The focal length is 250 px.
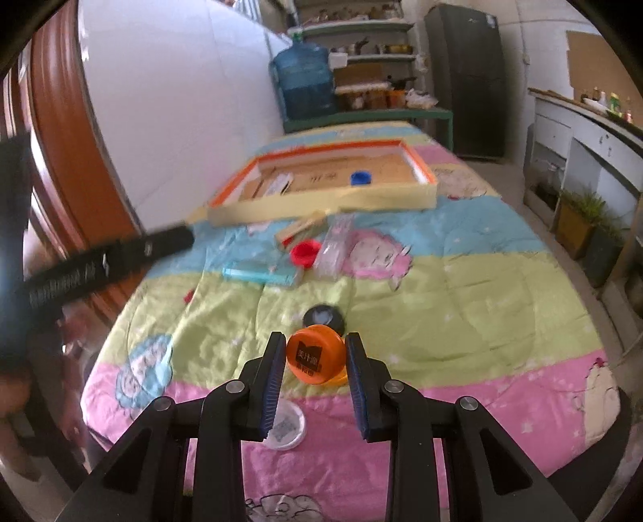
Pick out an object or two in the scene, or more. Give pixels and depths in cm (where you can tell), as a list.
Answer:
- orange lid [316, 355]: 11.6 cm
- black cap [324, 316]: 17.2 cm
- white round lid [286, 428]: 12.7 cm
- clear packet [336, 247]
- cartoon quilt [442, 289]: 18.3 cm

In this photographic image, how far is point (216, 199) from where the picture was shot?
1.074 ft

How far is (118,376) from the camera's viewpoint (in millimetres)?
167

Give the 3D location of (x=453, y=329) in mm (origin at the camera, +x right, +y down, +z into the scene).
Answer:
(97, 39, 155)

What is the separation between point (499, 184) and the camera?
136.5cm

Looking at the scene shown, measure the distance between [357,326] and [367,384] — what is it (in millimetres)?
94

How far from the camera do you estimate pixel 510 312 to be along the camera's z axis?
15.1 centimetres

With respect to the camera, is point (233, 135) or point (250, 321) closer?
point (250, 321)

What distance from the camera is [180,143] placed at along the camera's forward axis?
36.2 centimetres

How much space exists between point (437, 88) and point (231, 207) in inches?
89.16

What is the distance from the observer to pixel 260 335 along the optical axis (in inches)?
7.30

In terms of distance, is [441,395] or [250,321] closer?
[441,395]

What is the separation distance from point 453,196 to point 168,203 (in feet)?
1.429

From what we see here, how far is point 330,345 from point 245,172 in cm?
40.4

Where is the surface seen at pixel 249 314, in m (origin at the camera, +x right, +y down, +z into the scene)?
(-0.057, 0.034, 0.204)

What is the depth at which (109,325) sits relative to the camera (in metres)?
0.375

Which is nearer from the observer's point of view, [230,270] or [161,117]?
[230,270]

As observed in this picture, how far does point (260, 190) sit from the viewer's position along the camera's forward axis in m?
0.387
